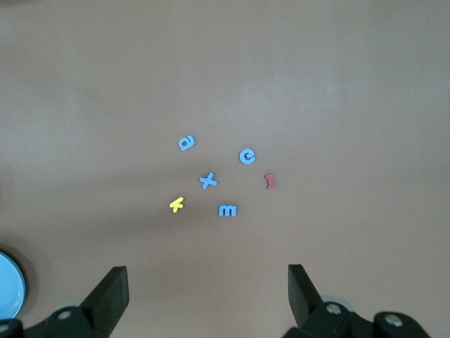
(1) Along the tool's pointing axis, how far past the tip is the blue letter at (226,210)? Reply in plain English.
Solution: Projected onto the approach axis, the distance from the fingertips to the blue letter at (226,210) comes to 426 mm.
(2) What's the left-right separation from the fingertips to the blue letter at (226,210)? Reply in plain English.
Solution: To line the gripper up with the blue letter at (226,210), it needs to move 14 mm right.
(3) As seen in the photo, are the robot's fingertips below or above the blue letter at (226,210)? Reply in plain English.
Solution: In the photo, the robot's fingertips are below the blue letter at (226,210).
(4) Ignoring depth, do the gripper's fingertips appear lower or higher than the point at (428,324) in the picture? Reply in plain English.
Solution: The gripper's fingertips are higher in the picture.
